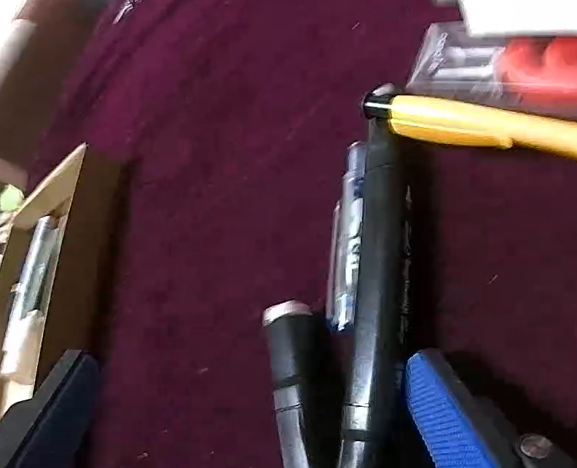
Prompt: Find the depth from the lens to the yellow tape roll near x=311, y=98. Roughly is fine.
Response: I can't answer that: there isn't a yellow tape roll in the photo.

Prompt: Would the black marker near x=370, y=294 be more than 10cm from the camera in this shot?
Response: yes

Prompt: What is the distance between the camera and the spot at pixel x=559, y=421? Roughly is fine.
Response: around 9cm

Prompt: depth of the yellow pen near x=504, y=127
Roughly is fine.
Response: around 12cm

